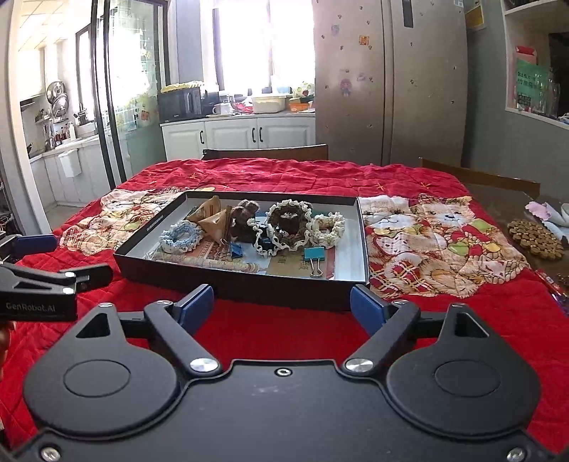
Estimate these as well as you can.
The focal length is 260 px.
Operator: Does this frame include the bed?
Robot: no
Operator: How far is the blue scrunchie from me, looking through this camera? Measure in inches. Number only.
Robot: 15.6
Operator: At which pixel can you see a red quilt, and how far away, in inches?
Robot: x=284, y=177, 24.3 in
